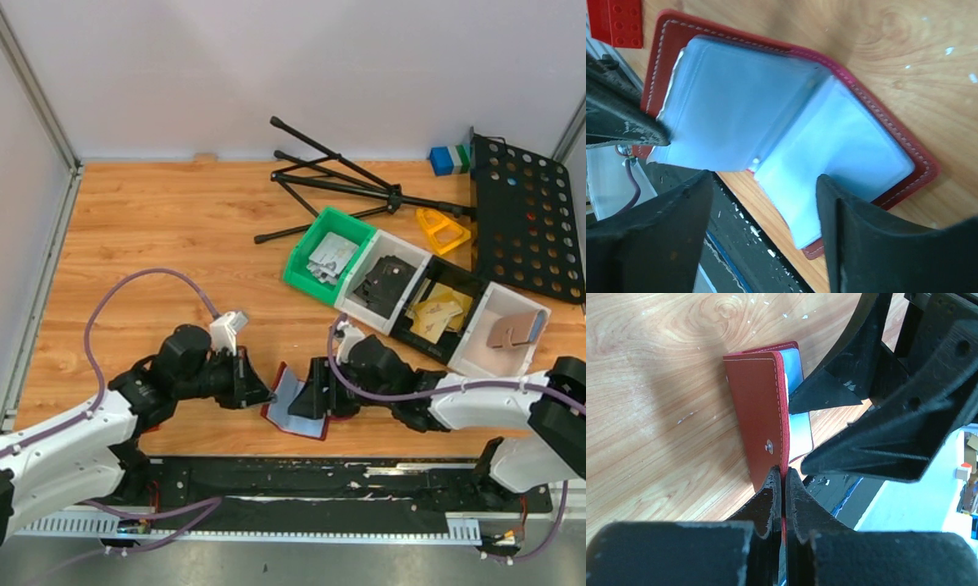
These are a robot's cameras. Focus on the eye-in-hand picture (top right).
The remaining forward travel before the fingers are even with the red studded block at (615, 21) is 202 mm.
Distance from the claw tips to the card holder at (915, 156) is estimated at 78 mm.
The lateral move that lines the hand up with the red studded block at (615, 21) is 167 mm left.
